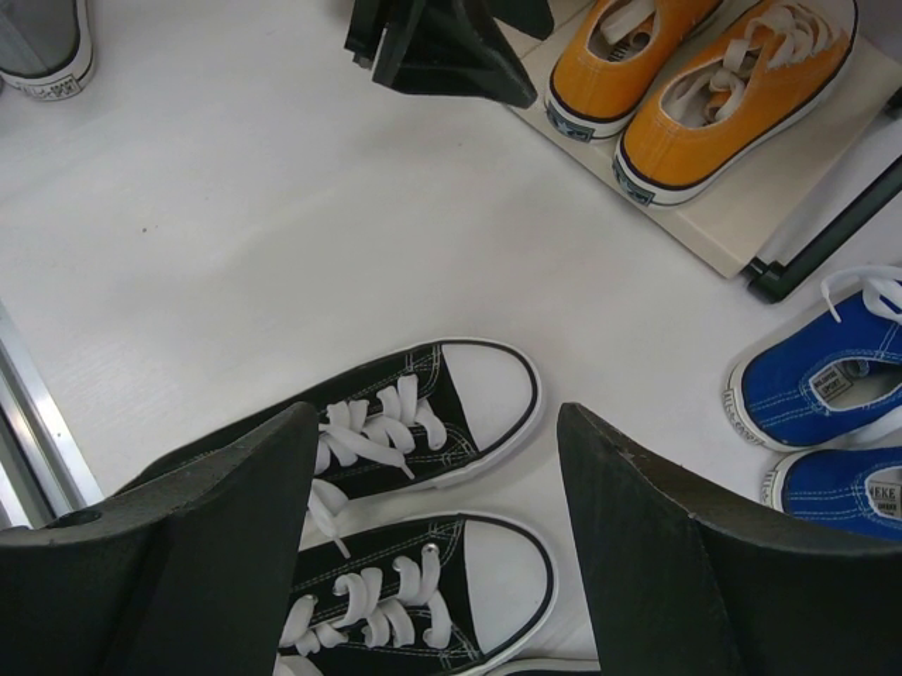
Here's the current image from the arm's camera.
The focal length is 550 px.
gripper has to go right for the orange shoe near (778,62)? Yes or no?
Yes

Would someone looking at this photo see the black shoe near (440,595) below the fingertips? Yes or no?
Yes

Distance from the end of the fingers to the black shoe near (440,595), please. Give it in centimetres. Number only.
17.3

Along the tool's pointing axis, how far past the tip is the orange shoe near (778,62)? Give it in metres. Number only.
0.285

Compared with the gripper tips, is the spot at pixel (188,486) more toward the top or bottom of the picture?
Bottom

